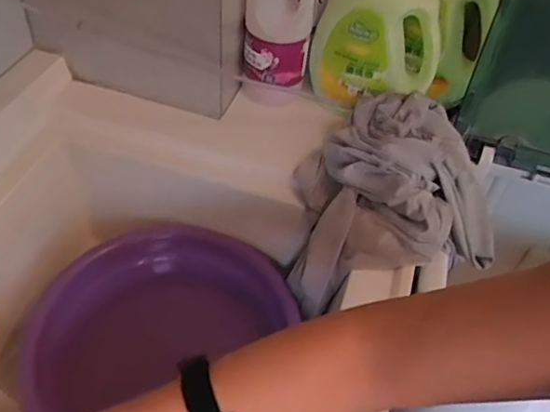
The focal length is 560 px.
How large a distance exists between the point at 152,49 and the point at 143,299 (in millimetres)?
356

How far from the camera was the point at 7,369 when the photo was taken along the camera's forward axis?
0.80m

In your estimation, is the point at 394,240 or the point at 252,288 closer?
the point at 394,240

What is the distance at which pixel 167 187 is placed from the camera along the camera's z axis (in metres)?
0.80

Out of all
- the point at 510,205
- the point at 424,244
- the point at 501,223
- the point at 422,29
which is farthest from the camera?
the point at 501,223

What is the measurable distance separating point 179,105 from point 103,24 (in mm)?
155

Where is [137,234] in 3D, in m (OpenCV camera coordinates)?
(-0.194, 0.040, 0.793)

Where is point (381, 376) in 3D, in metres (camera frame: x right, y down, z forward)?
(0.069, 0.111, 0.372)

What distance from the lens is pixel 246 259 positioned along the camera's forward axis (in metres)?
0.81

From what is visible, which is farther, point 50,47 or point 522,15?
point 50,47

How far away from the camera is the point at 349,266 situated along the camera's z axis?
2.297 feet

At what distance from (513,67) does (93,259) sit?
665mm

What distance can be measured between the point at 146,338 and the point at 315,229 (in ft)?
1.00

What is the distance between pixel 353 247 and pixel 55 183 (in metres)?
0.43

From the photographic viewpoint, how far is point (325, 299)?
2.433 ft

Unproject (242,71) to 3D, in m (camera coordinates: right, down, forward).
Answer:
(-0.048, -0.198, 0.817)

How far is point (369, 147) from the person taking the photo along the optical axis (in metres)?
0.70

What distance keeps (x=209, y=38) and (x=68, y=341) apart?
47.4 cm

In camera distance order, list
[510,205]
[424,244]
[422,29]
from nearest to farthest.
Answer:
1. [424,244]
2. [422,29]
3. [510,205]

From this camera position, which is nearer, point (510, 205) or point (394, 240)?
point (394, 240)

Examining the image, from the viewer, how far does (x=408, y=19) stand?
0.76 metres

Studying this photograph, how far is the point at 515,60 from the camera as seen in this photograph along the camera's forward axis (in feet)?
2.62

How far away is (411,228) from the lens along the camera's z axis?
2.272ft
